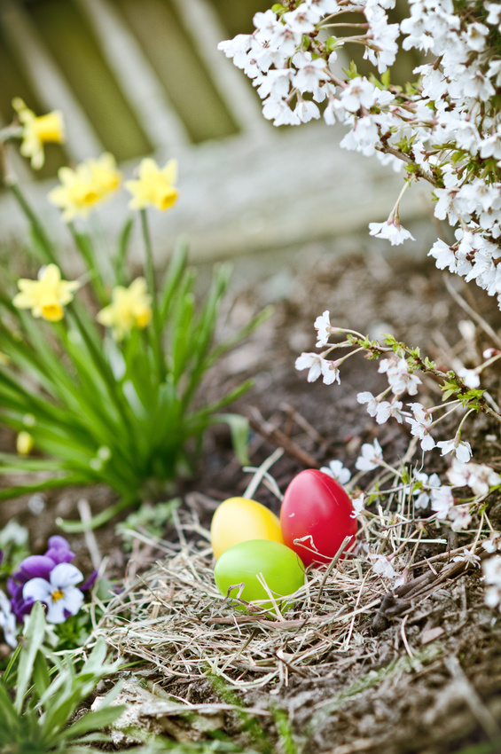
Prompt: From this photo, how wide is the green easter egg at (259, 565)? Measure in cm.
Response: 5.0 cm

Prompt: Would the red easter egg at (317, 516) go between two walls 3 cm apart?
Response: no

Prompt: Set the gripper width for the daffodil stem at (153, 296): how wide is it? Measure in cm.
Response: 0.4 cm

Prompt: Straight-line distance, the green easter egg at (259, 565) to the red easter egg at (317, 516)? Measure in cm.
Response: 4.4 cm

